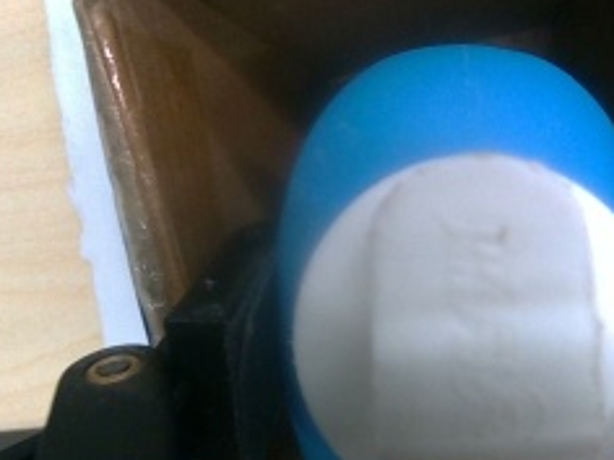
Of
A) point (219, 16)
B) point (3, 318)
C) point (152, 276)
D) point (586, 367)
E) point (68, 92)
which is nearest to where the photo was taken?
point (586, 367)

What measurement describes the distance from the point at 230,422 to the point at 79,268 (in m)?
0.25

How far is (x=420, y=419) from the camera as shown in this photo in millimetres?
59

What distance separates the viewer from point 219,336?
2.71 inches

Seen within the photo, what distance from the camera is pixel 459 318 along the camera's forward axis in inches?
2.27

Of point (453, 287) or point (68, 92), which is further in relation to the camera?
point (68, 92)

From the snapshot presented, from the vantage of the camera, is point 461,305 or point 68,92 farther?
point 68,92

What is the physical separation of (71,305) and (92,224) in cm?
4.5

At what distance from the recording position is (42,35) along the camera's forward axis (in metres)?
0.29

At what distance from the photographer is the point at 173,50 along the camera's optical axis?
0.10 m

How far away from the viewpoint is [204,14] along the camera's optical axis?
3.83 inches

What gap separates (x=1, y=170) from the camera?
30.6 centimetres

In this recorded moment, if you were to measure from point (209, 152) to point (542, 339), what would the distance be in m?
0.07

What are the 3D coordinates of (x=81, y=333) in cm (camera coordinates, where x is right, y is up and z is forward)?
(-10.9, -5.1, 30.2)

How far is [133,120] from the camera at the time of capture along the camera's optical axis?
3.44 inches

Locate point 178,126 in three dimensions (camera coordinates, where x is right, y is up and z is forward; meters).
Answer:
(-0.021, 0.018, 0.100)

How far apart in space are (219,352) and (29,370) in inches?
11.13

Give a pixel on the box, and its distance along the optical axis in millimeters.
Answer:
[170,141], 97 millimeters
